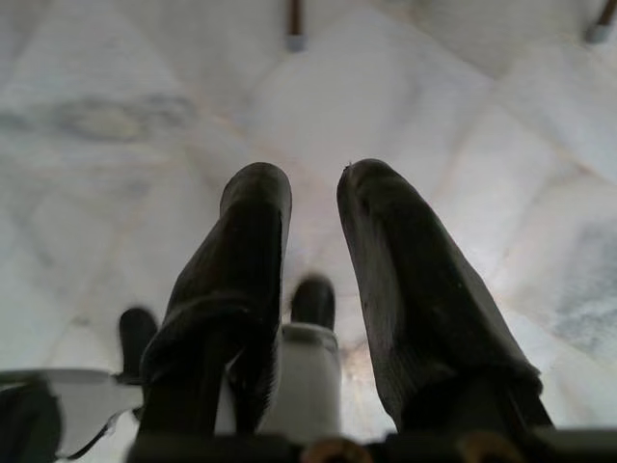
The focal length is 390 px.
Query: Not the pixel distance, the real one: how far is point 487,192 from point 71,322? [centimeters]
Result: 71.7 cm
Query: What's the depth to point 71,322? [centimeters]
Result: 65.8 cm
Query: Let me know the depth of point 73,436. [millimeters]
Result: 399 mm
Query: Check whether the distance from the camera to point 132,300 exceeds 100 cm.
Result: no
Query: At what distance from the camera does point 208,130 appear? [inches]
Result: 24.7 in
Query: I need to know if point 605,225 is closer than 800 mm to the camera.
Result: yes
